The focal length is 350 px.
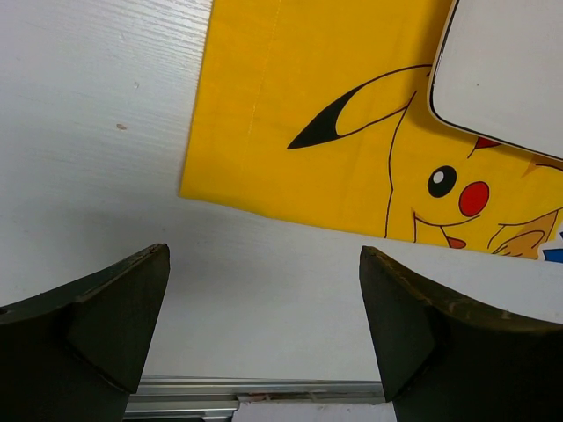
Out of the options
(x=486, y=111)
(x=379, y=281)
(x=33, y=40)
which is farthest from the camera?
(x=486, y=111)

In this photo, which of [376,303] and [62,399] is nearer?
[62,399]

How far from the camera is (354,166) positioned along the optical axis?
28.3 cm

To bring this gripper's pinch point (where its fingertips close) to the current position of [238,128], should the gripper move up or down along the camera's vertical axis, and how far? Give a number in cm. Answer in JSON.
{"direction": "up", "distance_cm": 7.9}

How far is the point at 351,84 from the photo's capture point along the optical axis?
0.259 metres

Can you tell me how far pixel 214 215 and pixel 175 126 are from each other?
72 millimetres

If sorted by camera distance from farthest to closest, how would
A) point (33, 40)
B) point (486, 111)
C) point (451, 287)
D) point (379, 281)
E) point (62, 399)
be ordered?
1. point (451, 287)
2. point (486, 111)
3. point (33, 40)
4. point (379, 281)
5. point (62, 399)

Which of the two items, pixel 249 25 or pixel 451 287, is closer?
pixel 249 25

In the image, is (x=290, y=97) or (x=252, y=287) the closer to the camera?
(x=290, y=97)

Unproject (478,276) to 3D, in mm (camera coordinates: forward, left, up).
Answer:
(364, -217, -66)

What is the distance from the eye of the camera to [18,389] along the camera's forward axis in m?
0.066

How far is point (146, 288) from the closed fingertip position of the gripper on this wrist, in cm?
4.9

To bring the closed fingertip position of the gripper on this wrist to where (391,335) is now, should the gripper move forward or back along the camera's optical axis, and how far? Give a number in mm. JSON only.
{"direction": "back", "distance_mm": 43}

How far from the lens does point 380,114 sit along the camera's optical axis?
10.76 inches

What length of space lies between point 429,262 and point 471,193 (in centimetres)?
7.6

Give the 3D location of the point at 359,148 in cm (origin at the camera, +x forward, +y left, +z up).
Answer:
(27.8, -6.8, 5.3)

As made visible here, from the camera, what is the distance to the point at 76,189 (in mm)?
238

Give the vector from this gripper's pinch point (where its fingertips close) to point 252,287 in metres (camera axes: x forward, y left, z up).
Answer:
(0.149, 0.014, -0.047)

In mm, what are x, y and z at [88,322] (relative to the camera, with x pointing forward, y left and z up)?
(87, 47, -27)

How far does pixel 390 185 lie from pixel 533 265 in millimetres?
221

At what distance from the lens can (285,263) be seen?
299 millimetres

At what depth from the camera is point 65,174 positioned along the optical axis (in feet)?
0.764

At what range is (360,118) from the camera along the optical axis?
270mm

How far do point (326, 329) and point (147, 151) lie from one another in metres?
0.229

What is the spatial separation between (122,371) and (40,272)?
0.190m

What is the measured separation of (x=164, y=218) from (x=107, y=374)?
0.564 ft

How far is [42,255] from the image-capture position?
246mm
